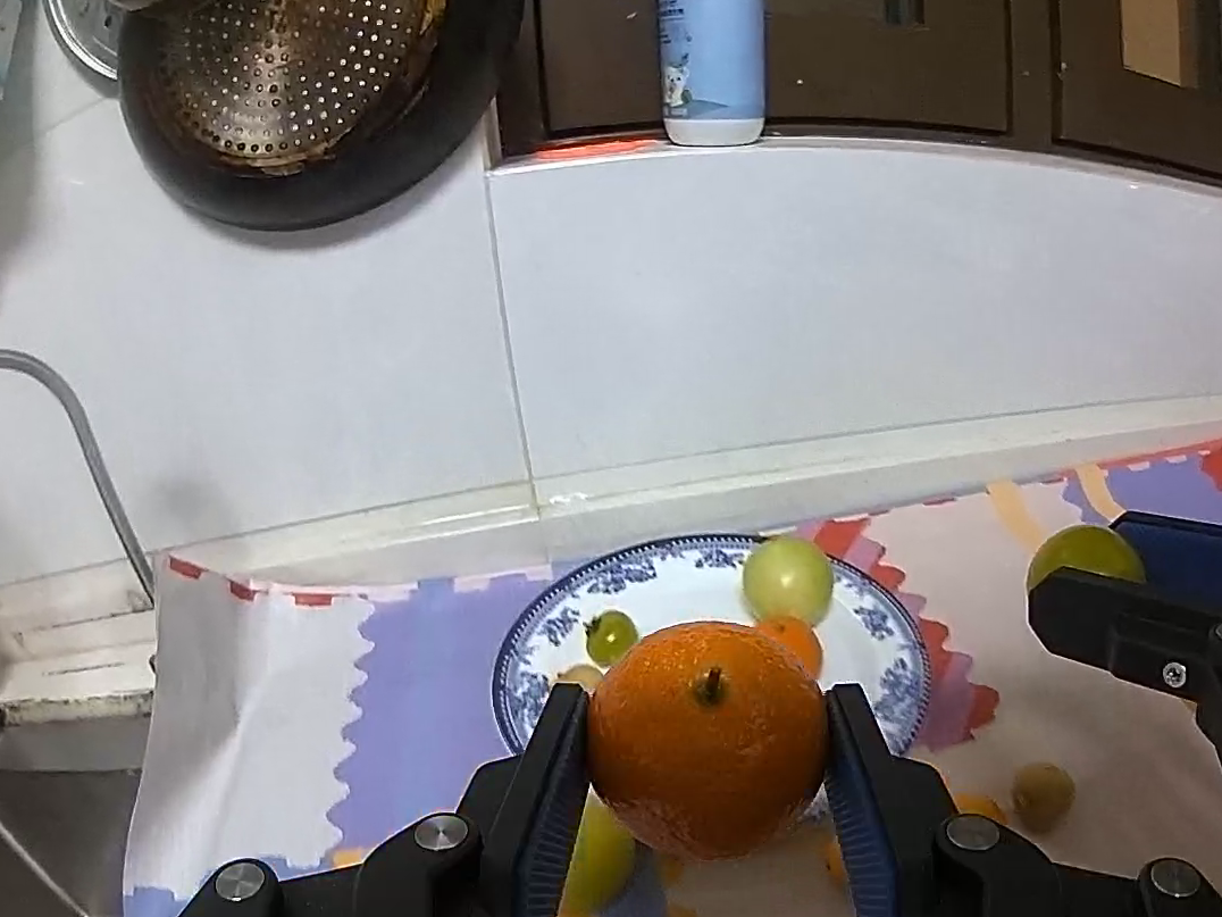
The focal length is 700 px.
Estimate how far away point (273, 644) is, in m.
0.360
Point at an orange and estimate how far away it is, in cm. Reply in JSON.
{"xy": [709, 739], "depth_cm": 9.5}
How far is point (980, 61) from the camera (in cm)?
39.5
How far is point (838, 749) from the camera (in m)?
0.103
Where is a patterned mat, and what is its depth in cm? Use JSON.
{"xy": [249, 697], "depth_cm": 33.7}
